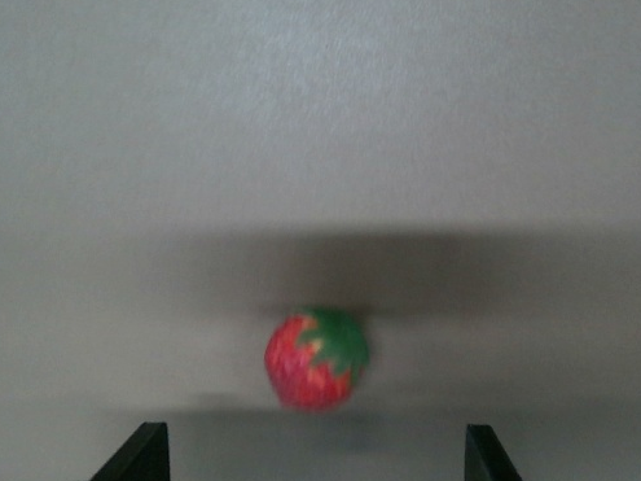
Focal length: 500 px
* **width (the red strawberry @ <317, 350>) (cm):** 3
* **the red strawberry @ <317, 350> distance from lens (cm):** 15
